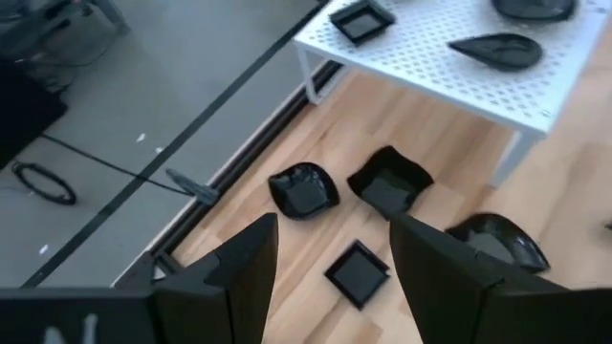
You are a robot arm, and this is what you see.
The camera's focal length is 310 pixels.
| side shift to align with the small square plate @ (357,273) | 1.9 inches right. |
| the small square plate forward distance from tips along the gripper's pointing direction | 8.5 inches. |
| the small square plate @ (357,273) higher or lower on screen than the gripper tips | Lower. |
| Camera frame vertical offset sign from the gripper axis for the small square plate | Down. |
